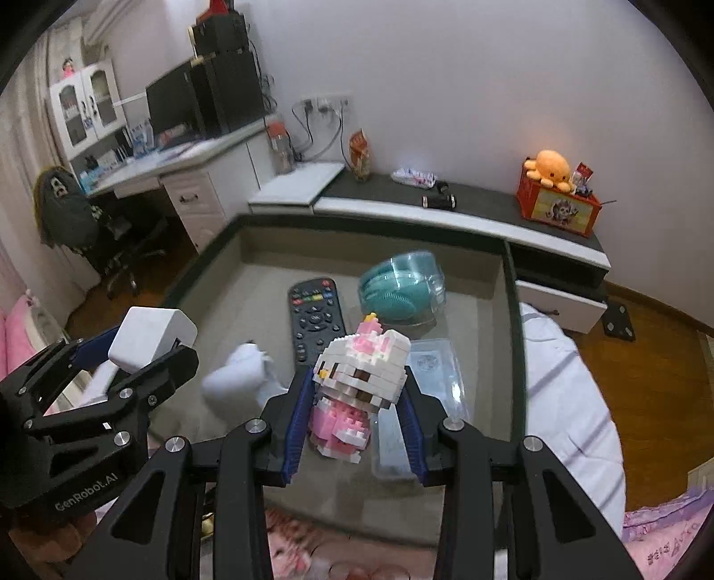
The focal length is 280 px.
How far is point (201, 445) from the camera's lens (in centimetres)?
6.8

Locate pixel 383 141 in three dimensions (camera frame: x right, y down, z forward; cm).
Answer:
(13.9, -71.6, 104.1)

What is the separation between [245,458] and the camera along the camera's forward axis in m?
0.061

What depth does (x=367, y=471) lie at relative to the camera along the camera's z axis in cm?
15.4

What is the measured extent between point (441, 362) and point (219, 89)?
3.905ft

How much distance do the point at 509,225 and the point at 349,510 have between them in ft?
3.217

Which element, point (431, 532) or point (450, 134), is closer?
point (431, 532)

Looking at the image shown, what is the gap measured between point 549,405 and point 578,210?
0.995m

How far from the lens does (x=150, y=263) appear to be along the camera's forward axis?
1.612 metres

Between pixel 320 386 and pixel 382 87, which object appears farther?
pixel 382 87

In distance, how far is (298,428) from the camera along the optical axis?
0.083 meters

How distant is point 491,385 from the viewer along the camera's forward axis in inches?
7.00

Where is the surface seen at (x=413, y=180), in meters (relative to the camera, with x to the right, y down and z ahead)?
(0.255, -0.520, 1.042)

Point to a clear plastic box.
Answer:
(428, 379)

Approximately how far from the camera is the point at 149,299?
1360 millimetres

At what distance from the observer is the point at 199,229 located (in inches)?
40.72

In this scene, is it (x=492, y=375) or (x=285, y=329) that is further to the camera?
(x=285, y=329)

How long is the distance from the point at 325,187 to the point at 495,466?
1.182m

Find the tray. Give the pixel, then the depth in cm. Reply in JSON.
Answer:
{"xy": [508, 286], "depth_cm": 19.0}
